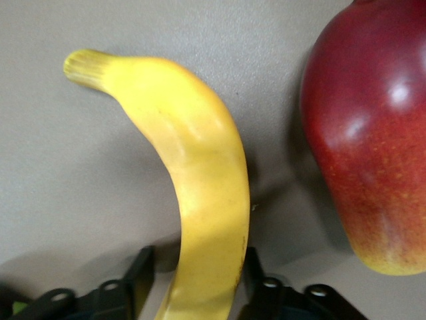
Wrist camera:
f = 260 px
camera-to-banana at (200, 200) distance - 4.4 inches
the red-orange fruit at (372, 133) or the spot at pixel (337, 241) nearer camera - The red-orange fruit at (372, 133)
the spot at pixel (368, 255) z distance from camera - 4.6 inches
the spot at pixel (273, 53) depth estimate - 5.2 inches
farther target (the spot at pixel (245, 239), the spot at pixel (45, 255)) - The spot at pixel (45, 255)
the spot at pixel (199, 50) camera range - 5.2 inches
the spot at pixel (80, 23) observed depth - 5.1 inches
